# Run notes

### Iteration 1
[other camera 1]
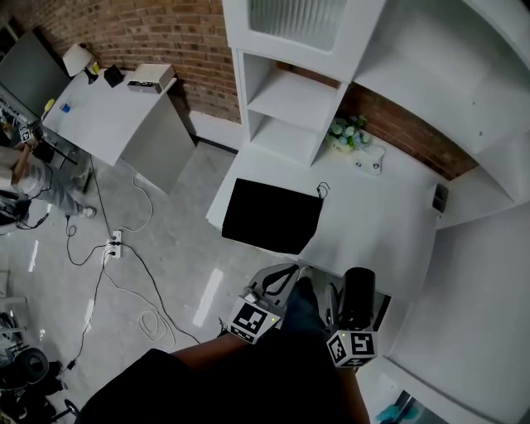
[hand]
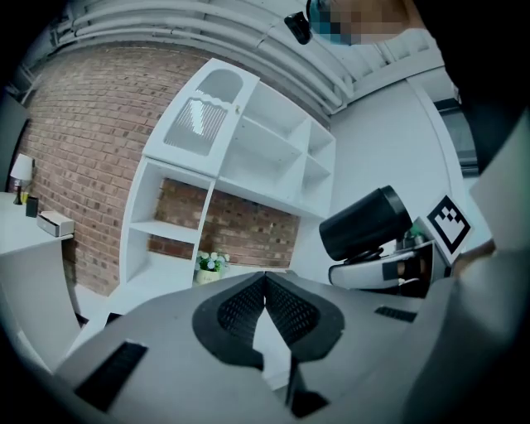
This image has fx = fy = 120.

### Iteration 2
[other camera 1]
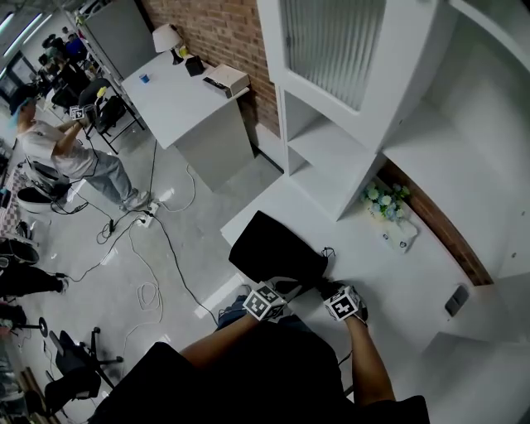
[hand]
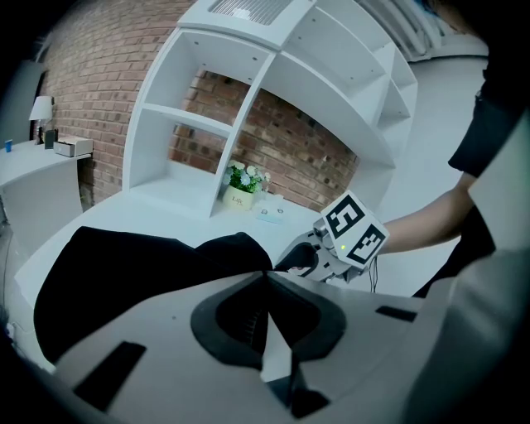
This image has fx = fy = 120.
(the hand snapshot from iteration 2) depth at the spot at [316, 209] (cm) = 81.7
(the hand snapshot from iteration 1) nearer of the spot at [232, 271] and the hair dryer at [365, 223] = hair dryer at [365, 223]
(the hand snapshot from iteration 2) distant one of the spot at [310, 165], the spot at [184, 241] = spot at [310, 165]
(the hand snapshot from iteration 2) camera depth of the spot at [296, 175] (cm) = 67.9
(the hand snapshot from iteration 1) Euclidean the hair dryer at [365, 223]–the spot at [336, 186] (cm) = 119.1
